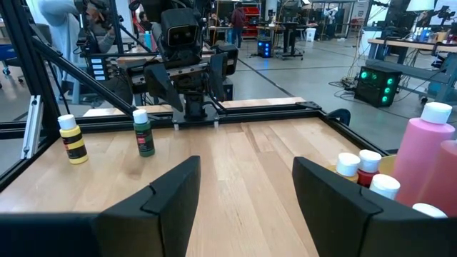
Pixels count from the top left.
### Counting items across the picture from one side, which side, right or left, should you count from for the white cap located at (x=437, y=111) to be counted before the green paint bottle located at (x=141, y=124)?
right

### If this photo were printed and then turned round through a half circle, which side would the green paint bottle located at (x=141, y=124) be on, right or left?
right

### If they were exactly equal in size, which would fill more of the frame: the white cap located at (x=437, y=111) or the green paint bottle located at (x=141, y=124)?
the white cap

